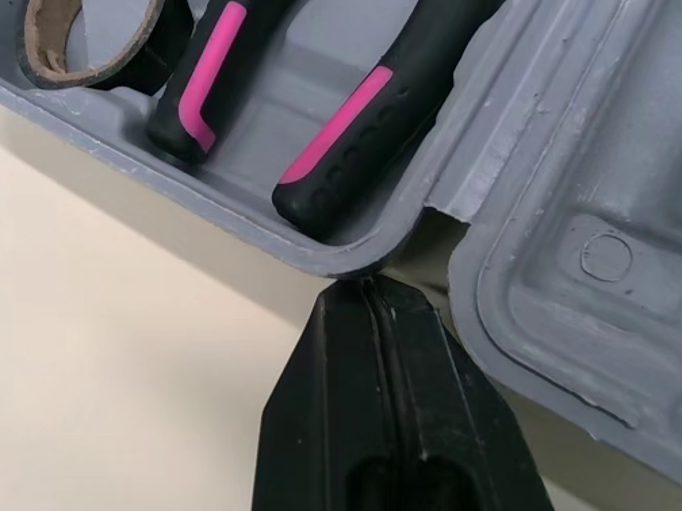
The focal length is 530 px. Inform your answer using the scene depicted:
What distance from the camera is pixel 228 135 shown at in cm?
10.7

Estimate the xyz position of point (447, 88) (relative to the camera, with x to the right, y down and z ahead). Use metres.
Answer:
(0.019, -0.029, 0.093)

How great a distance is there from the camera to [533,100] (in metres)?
0.084

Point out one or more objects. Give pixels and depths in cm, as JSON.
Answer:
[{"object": "pliers", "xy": [374, 130], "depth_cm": 9.0}, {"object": "tape roll", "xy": [95, 7], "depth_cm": 11.9}]

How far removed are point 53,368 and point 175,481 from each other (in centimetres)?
3.6

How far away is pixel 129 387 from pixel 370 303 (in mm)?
53

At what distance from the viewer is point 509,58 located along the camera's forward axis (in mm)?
88

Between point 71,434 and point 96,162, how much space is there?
59 mm

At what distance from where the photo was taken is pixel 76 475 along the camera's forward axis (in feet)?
0.338

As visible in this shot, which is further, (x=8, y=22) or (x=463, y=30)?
(x=8, y=22)

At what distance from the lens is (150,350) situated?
0.347 ft

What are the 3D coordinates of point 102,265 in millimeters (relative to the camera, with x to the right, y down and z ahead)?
(-51, 2, 112)

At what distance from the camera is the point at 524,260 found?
0.264 ft

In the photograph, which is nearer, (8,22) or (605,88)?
(605,88)

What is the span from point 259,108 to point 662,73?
0.236 ft

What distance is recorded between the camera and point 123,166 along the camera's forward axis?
0.096m

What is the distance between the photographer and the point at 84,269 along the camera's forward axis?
0.371ft
